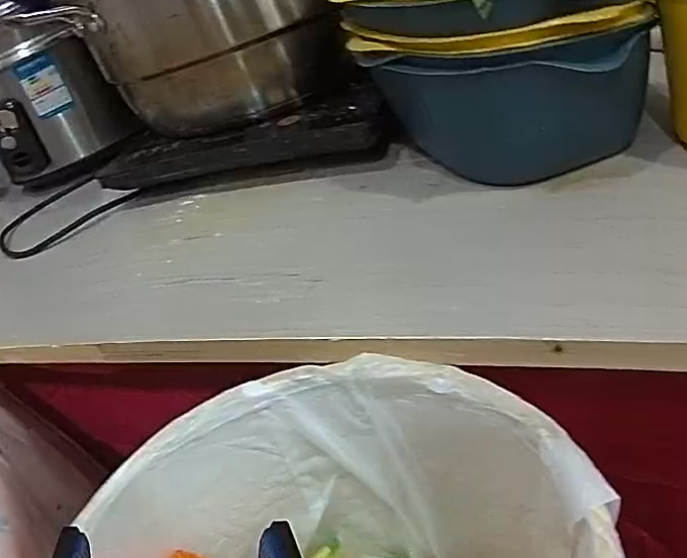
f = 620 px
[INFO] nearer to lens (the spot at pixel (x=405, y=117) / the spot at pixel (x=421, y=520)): the spot at pixel (x=421, y=520)
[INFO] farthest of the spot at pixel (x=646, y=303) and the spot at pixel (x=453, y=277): the spot at pixel (x=453, y=277)
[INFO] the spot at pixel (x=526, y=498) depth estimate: 27.6 centimetres
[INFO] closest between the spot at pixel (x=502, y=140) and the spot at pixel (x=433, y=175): the spot at pixel (x=502, y=140)
